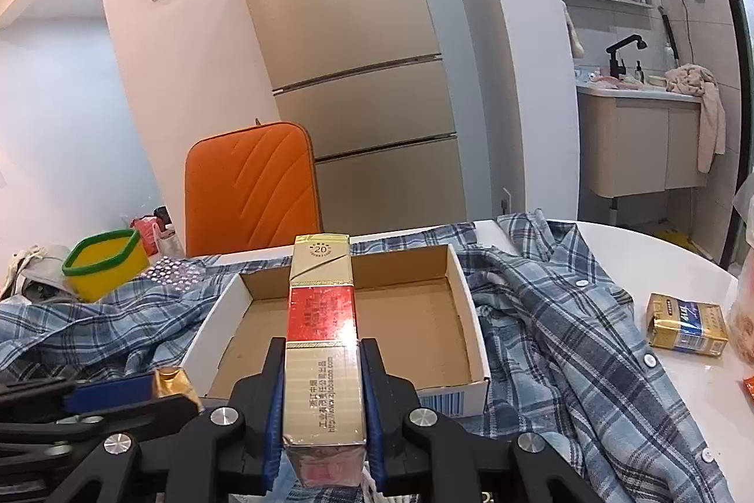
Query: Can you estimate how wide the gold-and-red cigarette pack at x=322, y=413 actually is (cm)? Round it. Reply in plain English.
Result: My estimate is 2 centimeters.
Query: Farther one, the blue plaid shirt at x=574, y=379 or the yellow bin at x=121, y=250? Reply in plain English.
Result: The yellow bin, by depth.
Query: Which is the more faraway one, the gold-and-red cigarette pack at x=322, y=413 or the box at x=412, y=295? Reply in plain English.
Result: The box is further away.
